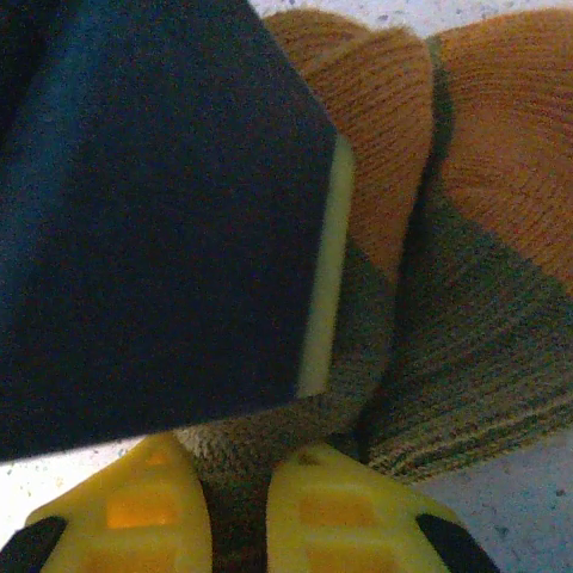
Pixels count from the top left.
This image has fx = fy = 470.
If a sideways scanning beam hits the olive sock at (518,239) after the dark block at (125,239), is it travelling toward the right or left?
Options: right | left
right
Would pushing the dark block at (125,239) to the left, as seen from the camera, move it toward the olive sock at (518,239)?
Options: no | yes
no
